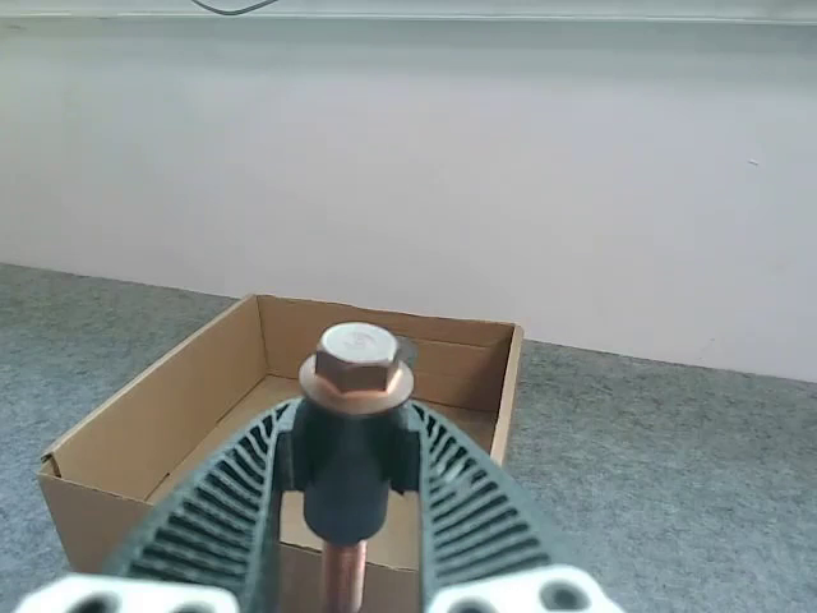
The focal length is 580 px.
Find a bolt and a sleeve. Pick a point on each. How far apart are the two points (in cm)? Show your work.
Bolt: at (356, 356), depth ≈ 10.6 cm
Sleeve: at (346, 492), depth ≈ 11.5 cm
Offset across the image ≈ 2.8 cm
Depth offset = 11.5 − 10.6 = 0.9 cm
Distance = √(offset across the image² + depth offset²) = √(2.8² + 0.9²) = 2.9 cm
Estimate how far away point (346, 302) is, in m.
0.511
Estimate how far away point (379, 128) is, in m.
0.441
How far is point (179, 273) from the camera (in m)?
0.554
